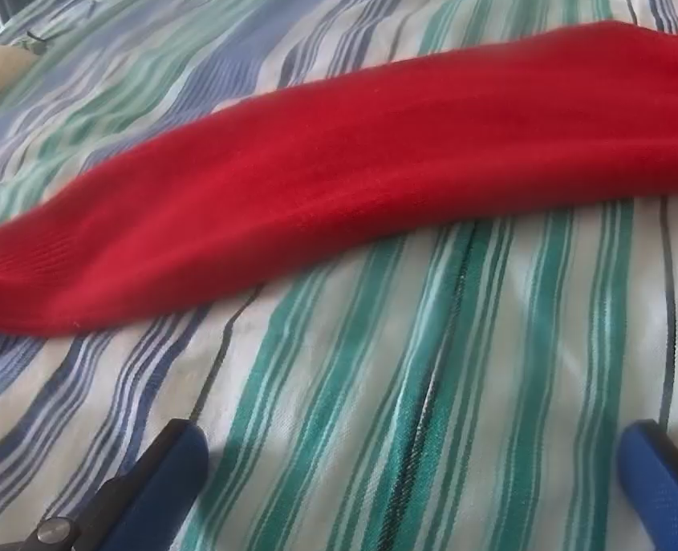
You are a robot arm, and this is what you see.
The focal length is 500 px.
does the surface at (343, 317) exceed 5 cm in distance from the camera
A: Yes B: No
A: Yes
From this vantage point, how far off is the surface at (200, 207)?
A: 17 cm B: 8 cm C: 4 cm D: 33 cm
A: 17 cm
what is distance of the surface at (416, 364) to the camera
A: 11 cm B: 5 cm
A: 11 cm
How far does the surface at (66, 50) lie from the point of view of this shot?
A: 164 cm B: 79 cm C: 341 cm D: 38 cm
D: 38 cm
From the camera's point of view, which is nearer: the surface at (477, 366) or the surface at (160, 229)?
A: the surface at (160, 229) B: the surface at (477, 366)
B: the surface at (477, 366)
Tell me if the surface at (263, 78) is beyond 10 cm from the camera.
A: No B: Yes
B: Yes
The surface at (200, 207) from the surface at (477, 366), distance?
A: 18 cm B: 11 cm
B: 11 cm
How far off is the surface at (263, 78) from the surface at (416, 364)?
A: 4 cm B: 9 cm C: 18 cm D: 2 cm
C: 18 cm
